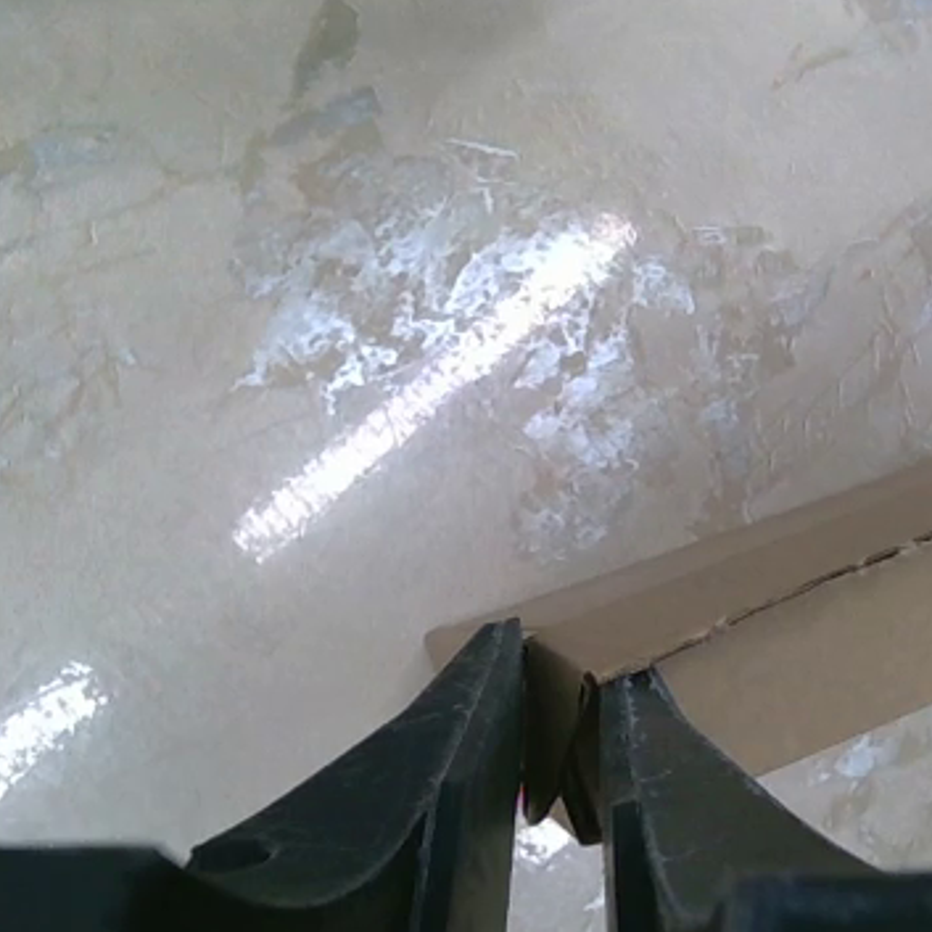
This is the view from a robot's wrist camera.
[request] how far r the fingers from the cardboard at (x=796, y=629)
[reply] 0.034 m
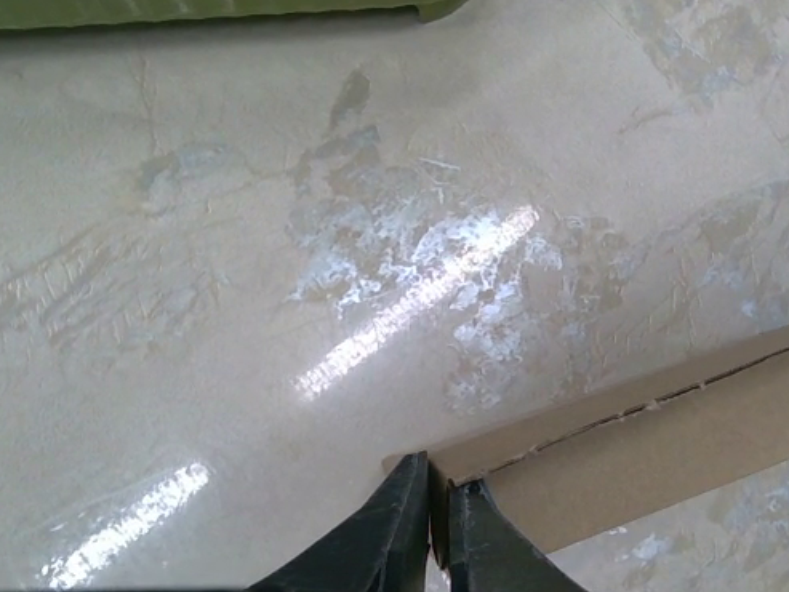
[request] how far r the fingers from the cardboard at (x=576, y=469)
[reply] 0.033 m
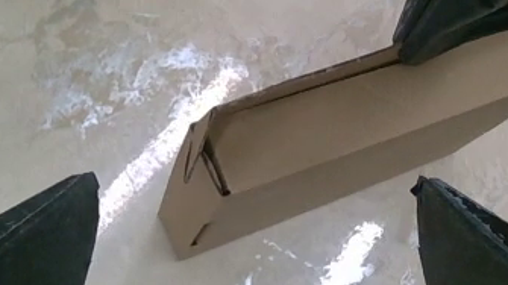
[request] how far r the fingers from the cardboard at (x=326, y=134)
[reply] 0.088 m
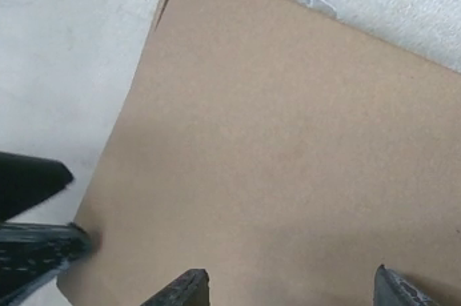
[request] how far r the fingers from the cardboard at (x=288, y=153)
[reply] 0.045 m
